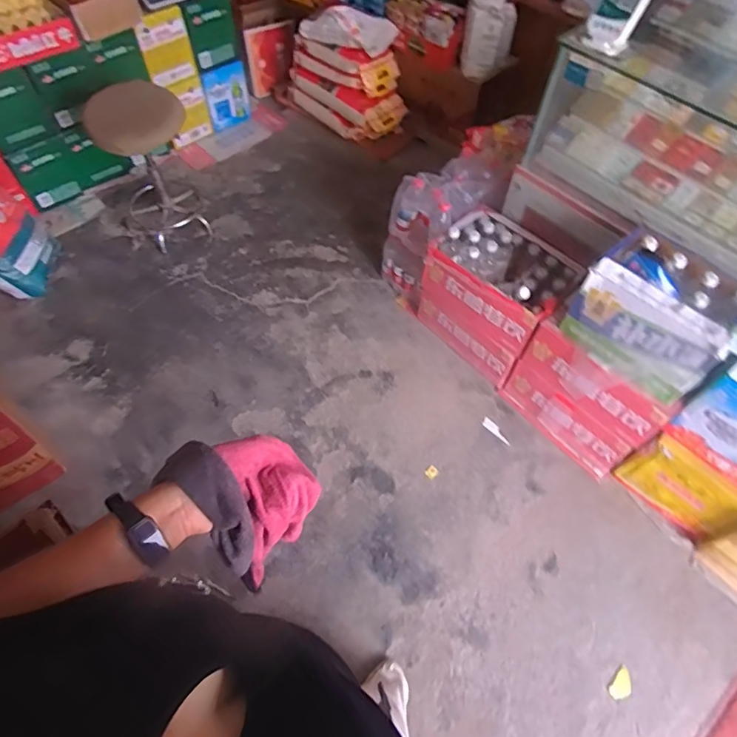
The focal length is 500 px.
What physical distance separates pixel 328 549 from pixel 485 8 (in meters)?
1.820

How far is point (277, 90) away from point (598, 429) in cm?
204.4

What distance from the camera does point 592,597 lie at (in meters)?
1.293

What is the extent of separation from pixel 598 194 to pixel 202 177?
1585mm

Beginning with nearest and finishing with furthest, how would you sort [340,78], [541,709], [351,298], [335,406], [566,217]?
1. [541,709]
2. [566,217]
3. [335,406]
4. [351,298]
5. [340,78]

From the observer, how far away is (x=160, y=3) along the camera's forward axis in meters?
1.755

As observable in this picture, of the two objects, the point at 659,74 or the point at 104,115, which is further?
the point at 104,115

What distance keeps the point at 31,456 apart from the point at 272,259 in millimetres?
1008

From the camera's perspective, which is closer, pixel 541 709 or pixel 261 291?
pixel 541 709

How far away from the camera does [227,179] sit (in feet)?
6.952

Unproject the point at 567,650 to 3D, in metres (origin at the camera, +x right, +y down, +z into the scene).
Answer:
(0.496, 0.704, 1.242)

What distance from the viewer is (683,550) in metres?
1.330

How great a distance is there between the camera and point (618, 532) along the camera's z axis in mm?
1375

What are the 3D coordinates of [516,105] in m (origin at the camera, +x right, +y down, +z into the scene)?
(0.594, -1.059, 2.003)

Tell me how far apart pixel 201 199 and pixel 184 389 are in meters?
0.820

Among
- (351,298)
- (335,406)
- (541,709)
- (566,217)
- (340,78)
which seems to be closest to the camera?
(541,709)

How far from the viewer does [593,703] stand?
118.2 centimetres

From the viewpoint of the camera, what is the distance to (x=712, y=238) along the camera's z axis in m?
1.166

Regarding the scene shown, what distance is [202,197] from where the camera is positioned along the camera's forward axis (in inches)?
77.29

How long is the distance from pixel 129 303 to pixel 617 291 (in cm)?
152.0

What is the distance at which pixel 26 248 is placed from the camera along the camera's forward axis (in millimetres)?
1650

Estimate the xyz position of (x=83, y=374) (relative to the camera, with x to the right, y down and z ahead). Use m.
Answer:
(-0.921, 0.020, 1.606)

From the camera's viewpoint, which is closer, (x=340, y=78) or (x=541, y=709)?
(x=541, y=709)
